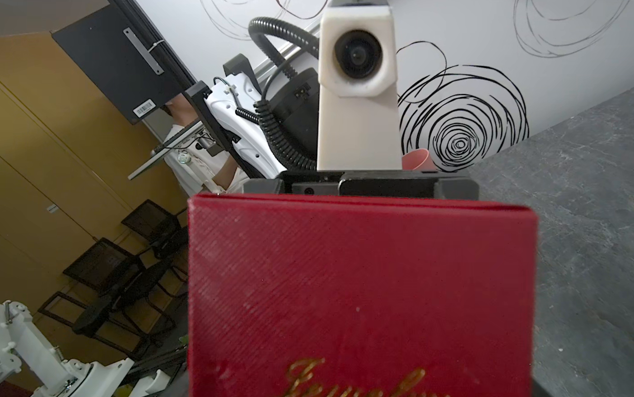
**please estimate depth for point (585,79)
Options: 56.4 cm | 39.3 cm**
56.4 cm

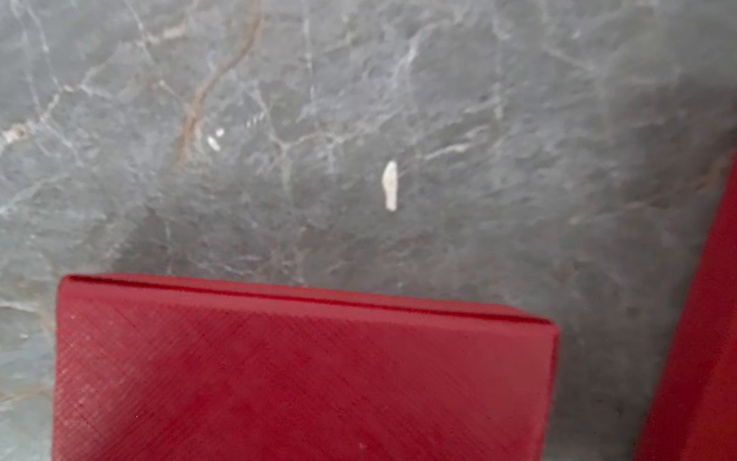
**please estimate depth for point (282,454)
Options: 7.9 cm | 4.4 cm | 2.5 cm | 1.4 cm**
7.9 cm

